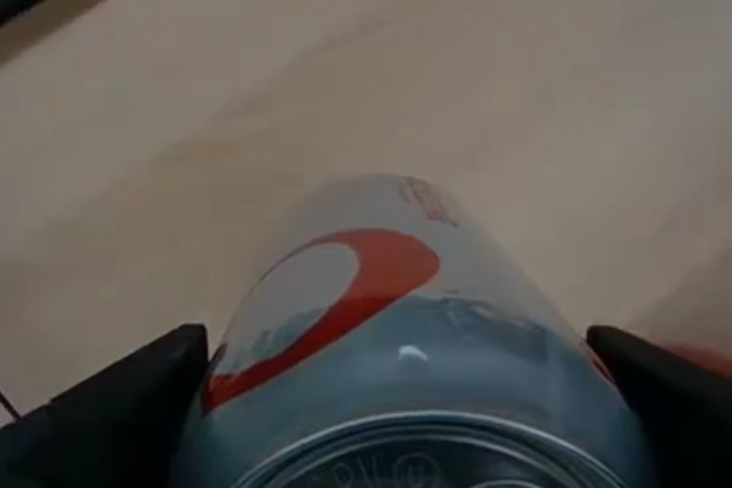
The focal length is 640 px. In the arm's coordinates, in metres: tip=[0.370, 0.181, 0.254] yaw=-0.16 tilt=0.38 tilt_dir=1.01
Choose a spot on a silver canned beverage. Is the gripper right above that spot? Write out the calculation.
Silver canned beverage: at (411, 459)
Where the gripper would land: (398, 360)
Offset right in the picture ~ -0.009 m, after correcting for the viewing angle (in raw pixels, the point is right of the landing spot)
Offset up in the picture ~ -0.003 m
Picture right, in the arm's axes = (cos(yaw), sin(yaw)) = (cos(-0.16), sin(-0.16)) = (0.987, -0.159)
Picture up, in the arm's axes = (-sin(yaw), cos(yaw)) = (0.159, 0.987)
Move = offset right * picture right + offset up * picture up = -0.009 * (0.987, -0.159) + (-0.003) * (0.159, 0.987) = (-0.009, -0.002) m
Goal = tip + move = (0.370, 0.181) + (-0.009, -0.002) = (0.361, 0.179) m
Distance to move = sqrt((-0.009)**2 + (-0.002)**2) = 0.009 m
Lined up (within 0.02 m)? 0.009 < 0.02, so yes
